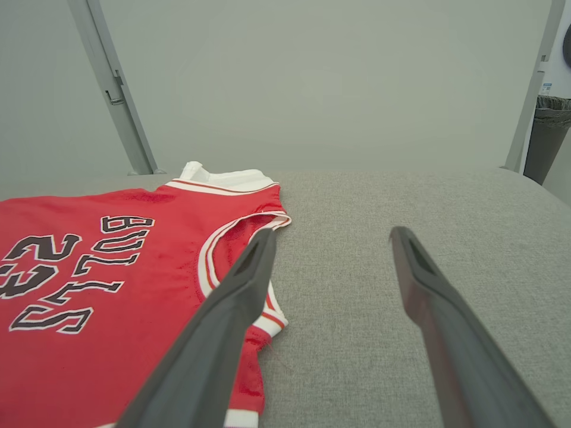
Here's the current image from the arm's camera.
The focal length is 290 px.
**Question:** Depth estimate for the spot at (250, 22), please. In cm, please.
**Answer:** 60.6 centimetres

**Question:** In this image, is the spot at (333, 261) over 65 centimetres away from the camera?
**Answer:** No

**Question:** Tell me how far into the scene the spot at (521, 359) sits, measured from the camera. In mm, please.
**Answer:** 176 millimetres

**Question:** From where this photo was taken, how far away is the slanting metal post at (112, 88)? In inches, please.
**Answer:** 28.7 inches

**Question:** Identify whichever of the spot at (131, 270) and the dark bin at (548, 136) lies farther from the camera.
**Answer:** The dark bin at (548, 136)

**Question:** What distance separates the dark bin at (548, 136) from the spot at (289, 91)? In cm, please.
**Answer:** 96.5 centimetres

